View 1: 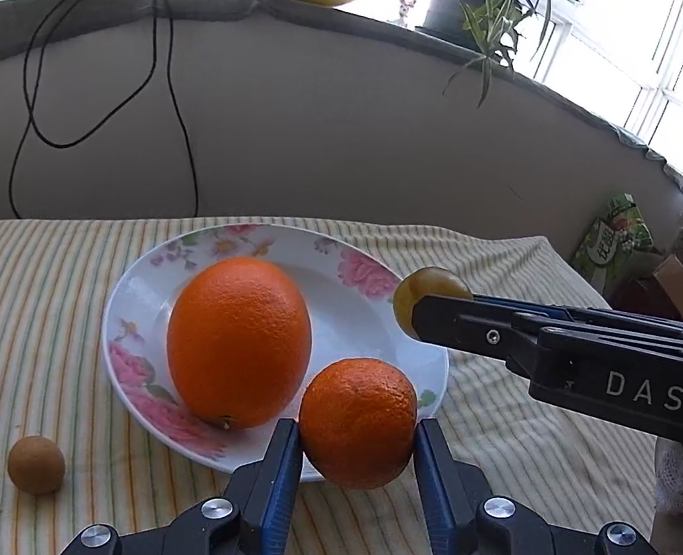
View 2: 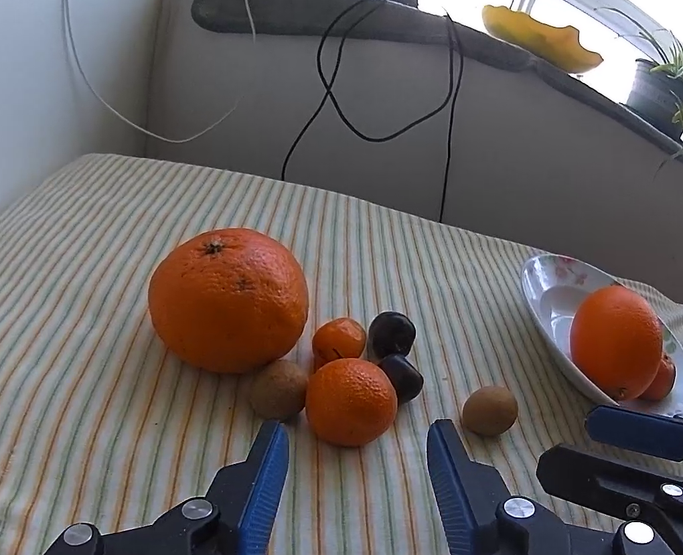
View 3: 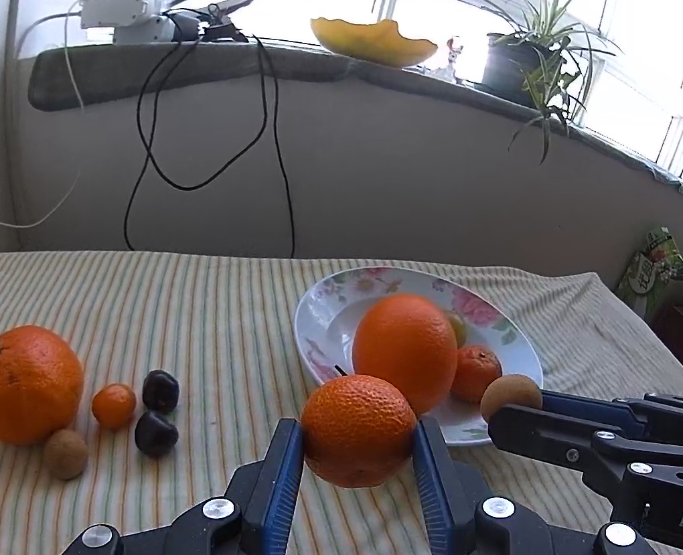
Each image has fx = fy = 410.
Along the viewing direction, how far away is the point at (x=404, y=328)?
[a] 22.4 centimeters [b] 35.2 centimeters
[a]
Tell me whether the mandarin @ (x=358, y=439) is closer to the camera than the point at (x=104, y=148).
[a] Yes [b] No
[a]
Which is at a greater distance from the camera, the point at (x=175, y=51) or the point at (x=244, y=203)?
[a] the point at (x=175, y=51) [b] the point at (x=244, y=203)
[b]
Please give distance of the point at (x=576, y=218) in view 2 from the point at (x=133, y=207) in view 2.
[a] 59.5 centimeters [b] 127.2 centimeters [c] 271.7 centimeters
[a]
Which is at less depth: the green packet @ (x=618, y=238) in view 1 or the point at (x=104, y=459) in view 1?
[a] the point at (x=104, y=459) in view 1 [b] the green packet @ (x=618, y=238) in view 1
[a]
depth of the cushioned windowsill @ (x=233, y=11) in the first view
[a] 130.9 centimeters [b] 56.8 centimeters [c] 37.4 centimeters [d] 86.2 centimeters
[c]
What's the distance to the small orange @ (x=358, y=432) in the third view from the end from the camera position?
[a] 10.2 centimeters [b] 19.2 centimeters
[a]
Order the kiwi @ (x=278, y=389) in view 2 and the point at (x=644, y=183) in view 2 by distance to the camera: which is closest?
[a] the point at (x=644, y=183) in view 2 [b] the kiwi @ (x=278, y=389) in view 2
[b]
